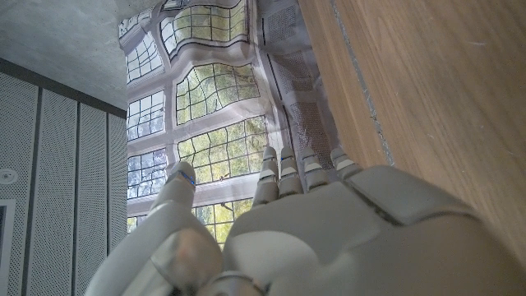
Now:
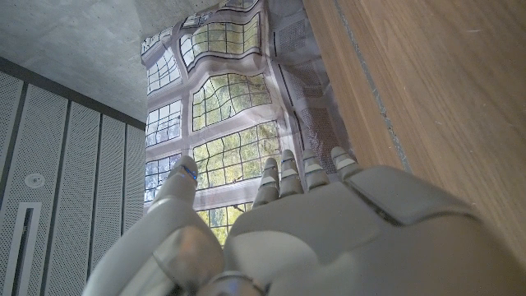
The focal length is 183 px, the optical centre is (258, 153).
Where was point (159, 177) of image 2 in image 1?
[142, 173]
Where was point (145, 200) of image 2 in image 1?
[129, 197]
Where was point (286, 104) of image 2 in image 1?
[275, 98]
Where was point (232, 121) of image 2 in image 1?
[218, 115]
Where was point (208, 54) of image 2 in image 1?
[191, 41]
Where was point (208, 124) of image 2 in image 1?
[193, 118]
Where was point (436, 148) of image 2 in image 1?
[426, 161]
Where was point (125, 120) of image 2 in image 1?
[106, 109]
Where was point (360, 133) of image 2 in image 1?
[349, 131]
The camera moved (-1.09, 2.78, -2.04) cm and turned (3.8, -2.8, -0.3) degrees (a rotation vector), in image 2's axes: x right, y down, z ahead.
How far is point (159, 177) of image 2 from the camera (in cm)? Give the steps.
Same point in image 1: (142, 173)
Lens distortion: small
Corrected for the turn = (142, 173) rotated by (-3.8, 2.8, 0.3) degrees = (153, 184)
Parallax in y = 184 - 177 = 7 px, too small to triangulate
Depth ≈ 75.8 cm
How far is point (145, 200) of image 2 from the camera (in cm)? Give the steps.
Same point in image 1: (129, 197)
Lens distortion: small
Corrected for the turn = (129, 197) rotated by (-3.8, 2.8, 0.3) degrees = (140, 208)
Parallax in y = 208 - 200 = 8 px, too small to triangulate
Depth ≈ 74.9 cm
